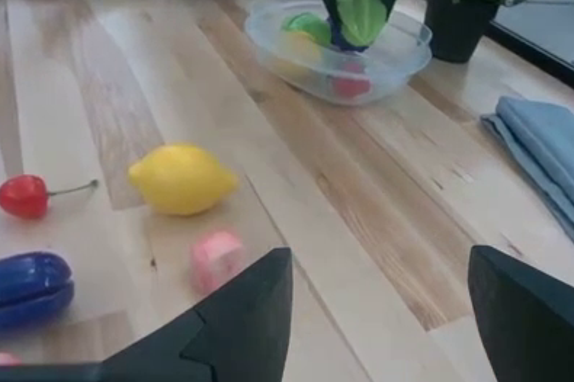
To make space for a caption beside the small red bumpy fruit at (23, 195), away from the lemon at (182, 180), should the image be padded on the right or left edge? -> Left.
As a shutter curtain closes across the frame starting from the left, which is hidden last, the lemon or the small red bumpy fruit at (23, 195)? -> The lemon.
